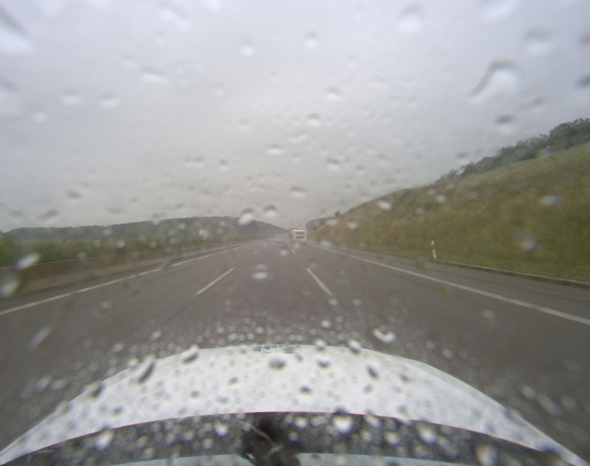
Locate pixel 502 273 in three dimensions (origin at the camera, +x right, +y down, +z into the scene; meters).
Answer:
(7.93, 1.54, 11.96)

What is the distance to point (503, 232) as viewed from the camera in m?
17.8

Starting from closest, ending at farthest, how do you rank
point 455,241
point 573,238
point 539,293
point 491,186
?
point 539,293 < point 573,238 < point 455,241 < point 491,186

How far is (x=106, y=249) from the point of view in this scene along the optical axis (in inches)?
523

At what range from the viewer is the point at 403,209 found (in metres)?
40.9

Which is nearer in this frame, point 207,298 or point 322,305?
point 322,305

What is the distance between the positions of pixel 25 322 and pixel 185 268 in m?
8.83

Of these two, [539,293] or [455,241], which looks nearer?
[539,293]

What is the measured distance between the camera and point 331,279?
10276mm

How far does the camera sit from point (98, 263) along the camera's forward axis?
11131 millimetres

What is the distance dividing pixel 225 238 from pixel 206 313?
34.8 meters

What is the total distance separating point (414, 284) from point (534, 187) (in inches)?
698

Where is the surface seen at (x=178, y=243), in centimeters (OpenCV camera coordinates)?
(-931, 82, 2248)

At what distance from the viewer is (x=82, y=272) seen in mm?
10116

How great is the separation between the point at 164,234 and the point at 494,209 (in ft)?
76.6

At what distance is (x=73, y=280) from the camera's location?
9458 millimetres

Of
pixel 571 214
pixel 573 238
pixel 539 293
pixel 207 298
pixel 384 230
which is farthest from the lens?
pixel 384 230

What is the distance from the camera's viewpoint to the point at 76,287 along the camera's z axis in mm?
9039

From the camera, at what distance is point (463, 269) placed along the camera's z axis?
12.7m

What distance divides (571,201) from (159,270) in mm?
21116

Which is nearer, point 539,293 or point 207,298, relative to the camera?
point 207,298

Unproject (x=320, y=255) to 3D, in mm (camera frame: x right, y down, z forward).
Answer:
(1779, 1677, 21844)

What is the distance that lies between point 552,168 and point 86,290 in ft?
91.4
